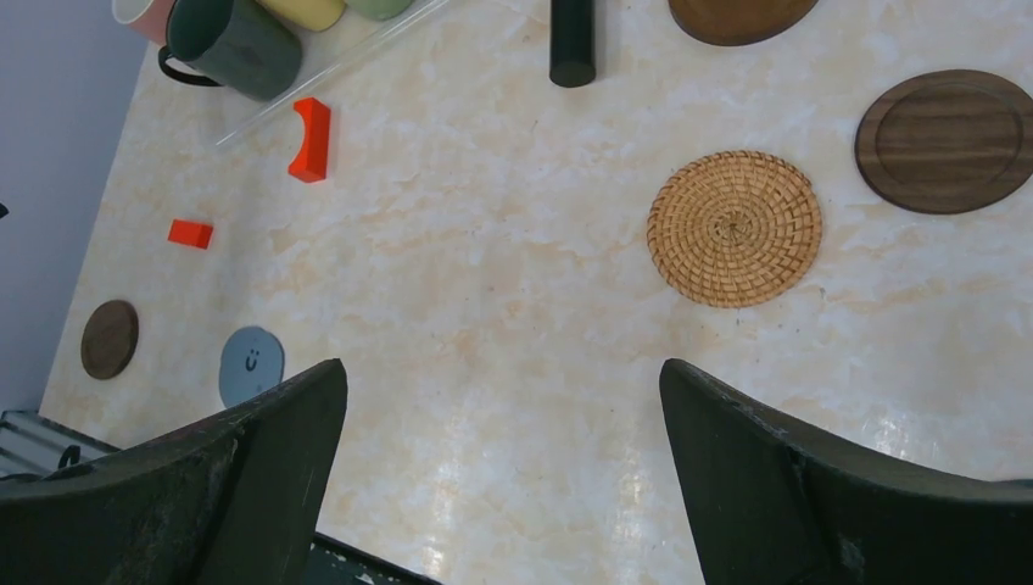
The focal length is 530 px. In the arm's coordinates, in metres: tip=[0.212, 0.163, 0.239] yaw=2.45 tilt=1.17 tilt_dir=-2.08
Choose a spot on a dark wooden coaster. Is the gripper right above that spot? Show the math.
Dark wooden coaster: pixel (944, 133)
Spot straight below the gripper: (644, 409)
Error right in the picture ≈ 0.188 m
Error up in the picture ≈ 0.153 m
Picture right, in the arm's axes = (cos(yaw), sin(yaw)) = (cos(2.45), sin(2.45)) = (-0.770, 0.638)
Picture up, in the arm's axes = (-sin(yaw), cos(yaw)) = (-0.638, -0.770)
Move = error right · picture right + error up · picture up = 0.188 · (-0.770, 0.638) + 0.153 · (-0.638, -0.770) = (-0.242, 0.002) m
Goal = tip + move = (0.212, 0.163) + (-0.242, 0.002) = (-0.030, 0.165) m
Distance to move = √((-0.242)² + 0.002²) = 0.242 m
Lined up (within 0.02 m)? 0.242 ≥ 0.02, so no
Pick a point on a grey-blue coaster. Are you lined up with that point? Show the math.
Grey-blue coaster: pixel (252, 350)
Spot straight below the gripper: (644, 409)
Error right in the picture ≈ -0.363 m
Error up in the picture ≈ 0.063 m
Picture right, in the arm's axes = (cos(yaw), sin(yaw)) = (cos(2.45), sin(2.45)) = (-0.770, 0.638)
Picture up, in the arm's axes = (-sin(yaw), cos(yaw)) = (-0.638, -0.770)
Move = error right · picture right + error up · picture up = -0.363 · (-0.770, 0.638) + 0.063 · (-0.638, -0.770) = (0.239, -0.280) m
Goal = tip + move = (0.212, 0.163) + (0.239, -0.280) = (0.451, -0.117) m
Distance to move = √(0.239² + (-0.280)²) = 0.368 m
Lined up (within 0.02 m)? 0.368 ≥ 0.02, so no
